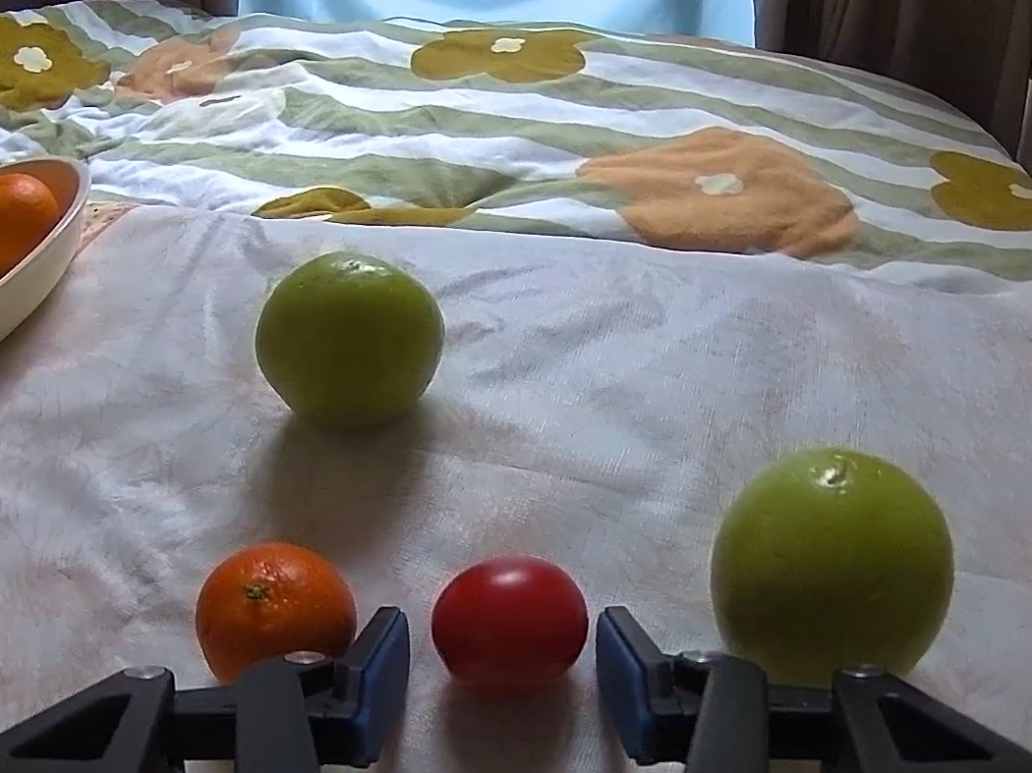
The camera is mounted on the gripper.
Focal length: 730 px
If a laser dot intended for the red tomato @ (x=509, y=623) fell on the small orange @ (x=275, y=603), would the dot be off to the right or left of where it should be? -> left
To approach the red tomato @ (x=509, y=623) from the side away from the small orange @ (x=275, y=603), do I come in from the right or left, in the camera view? -> right
Reading the photo right to left like a line of Arabic text, do you come to the green fruit @ (x=831, y=560) after or before the photo's centre? -> before
